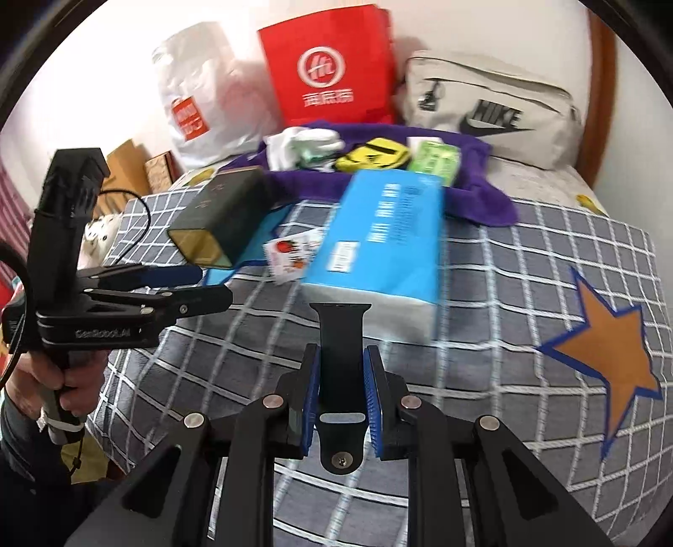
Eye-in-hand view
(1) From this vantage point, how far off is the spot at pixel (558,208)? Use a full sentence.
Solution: The depth of the spot at pixel (558,208) is 9.2 inches.
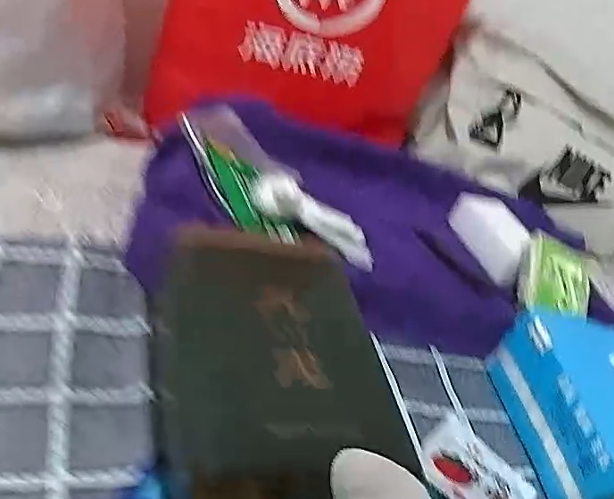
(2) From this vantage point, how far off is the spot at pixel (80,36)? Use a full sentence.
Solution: The depth of the spot at pixel (80,36) is 13.3 inches.
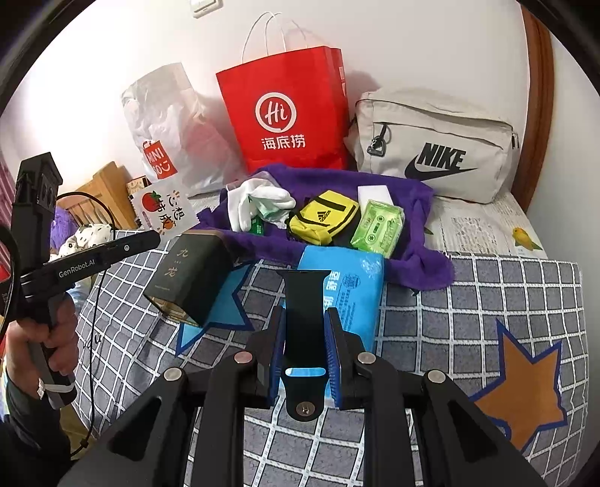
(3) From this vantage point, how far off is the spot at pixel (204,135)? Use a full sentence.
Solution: The depth of the spot at pixel (204,135) is 16.5 inches.
